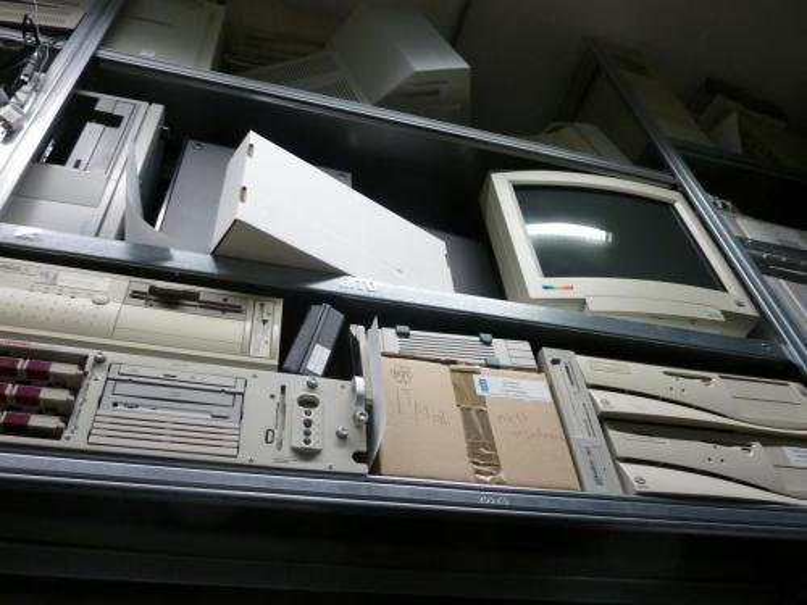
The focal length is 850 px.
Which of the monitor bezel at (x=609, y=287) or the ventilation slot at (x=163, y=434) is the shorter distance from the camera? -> The ventilation slot is closer.
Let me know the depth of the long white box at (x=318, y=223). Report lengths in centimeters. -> I'd say 97.6 cm.
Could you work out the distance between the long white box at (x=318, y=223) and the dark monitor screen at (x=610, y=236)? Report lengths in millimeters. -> Roughly 438 mm.
